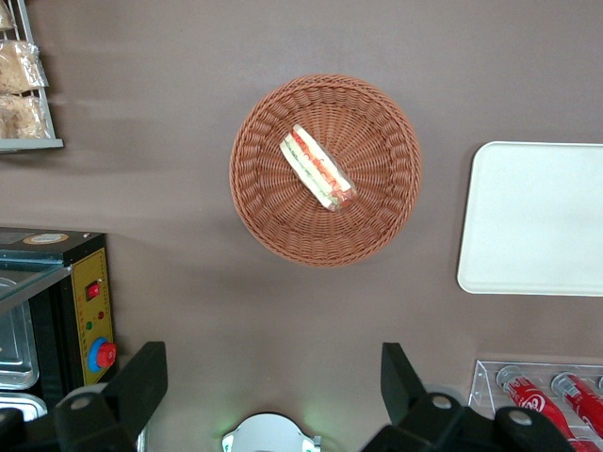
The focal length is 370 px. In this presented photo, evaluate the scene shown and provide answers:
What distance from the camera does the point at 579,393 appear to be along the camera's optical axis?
64.7 centimetres

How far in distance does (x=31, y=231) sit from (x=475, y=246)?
0.776 m

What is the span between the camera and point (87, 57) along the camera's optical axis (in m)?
0.576

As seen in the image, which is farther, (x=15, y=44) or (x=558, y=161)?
(x=558, y=161)

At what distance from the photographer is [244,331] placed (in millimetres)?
692

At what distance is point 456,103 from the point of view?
1.908 ft

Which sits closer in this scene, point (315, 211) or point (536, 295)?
point (315, 211)

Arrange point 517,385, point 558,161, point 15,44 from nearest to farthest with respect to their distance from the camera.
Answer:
point 15,44
point 558,161
point 517,385

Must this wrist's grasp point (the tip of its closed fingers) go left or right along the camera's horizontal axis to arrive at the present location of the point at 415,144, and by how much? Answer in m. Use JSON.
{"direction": "right", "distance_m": 0.177}

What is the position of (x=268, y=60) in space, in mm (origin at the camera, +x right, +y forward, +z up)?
(-55, 572, 268)

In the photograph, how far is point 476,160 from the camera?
0.599m

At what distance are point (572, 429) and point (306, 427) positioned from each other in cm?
47.0

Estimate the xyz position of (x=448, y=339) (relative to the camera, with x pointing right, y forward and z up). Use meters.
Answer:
(0.272, 0.687, -0.205)

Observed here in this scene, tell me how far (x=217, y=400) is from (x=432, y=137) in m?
0.642

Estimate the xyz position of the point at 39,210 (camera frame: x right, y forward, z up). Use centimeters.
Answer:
(-46.8, 64.1, 3.6)

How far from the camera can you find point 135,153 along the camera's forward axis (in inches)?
24.10

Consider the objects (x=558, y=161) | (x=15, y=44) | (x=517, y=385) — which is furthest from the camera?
(x=517, y=385)

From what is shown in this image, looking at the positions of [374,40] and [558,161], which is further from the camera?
[558,161]

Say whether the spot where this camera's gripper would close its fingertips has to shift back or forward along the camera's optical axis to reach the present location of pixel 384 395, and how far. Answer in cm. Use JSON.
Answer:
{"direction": "back", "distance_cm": 2.3}

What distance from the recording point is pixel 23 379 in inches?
23.23

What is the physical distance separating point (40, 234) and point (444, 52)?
72.7 centimetres

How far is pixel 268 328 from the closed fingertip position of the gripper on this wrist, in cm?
54.5

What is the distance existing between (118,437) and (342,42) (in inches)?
23.44

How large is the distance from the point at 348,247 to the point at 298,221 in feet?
0.310

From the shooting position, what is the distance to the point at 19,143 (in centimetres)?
53.1

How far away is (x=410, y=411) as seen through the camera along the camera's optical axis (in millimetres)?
102

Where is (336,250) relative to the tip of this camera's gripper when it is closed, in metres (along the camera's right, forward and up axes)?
(0.067, 0.446, 0.019)
